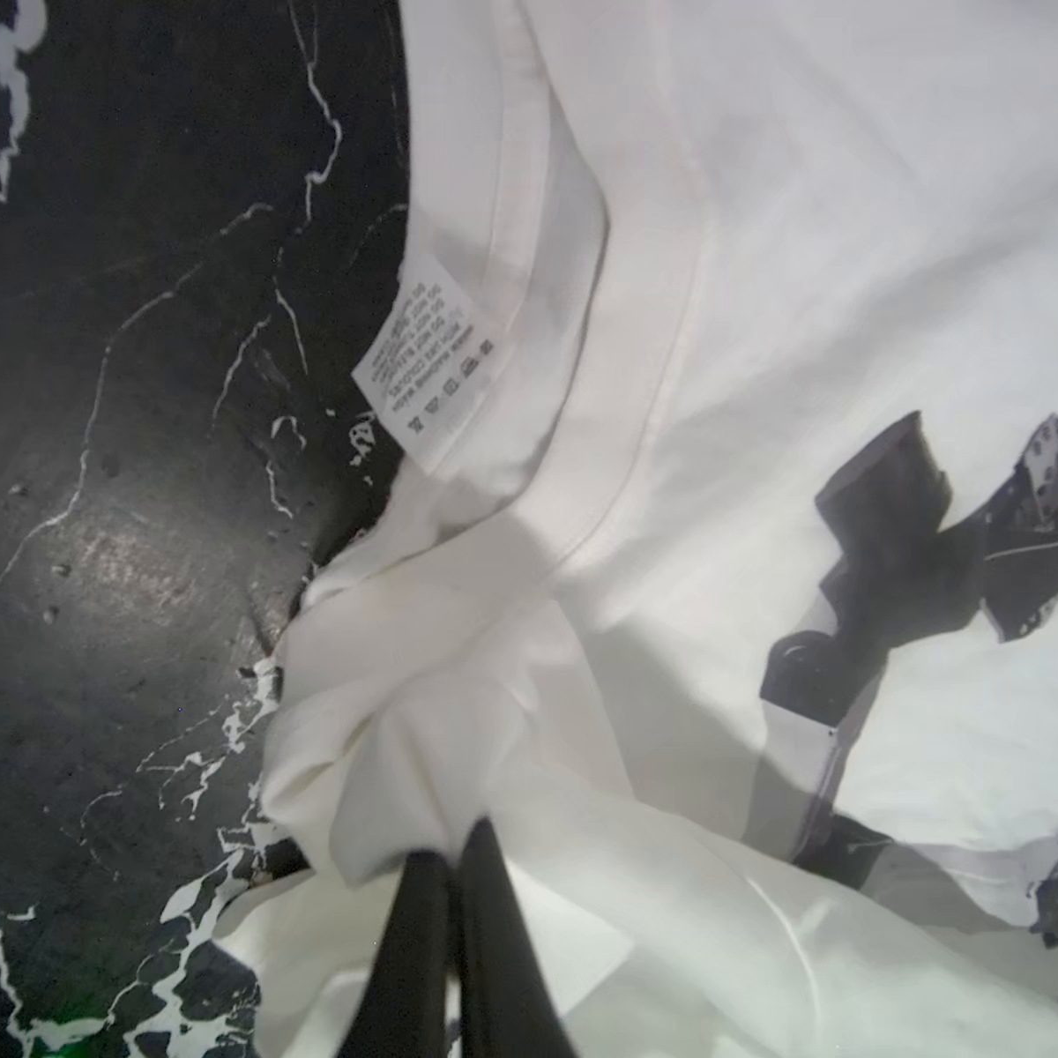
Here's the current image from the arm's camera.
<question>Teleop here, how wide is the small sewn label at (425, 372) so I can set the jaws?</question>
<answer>2.7 cm</answer>
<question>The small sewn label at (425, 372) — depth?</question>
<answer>13.8 cm</answer>
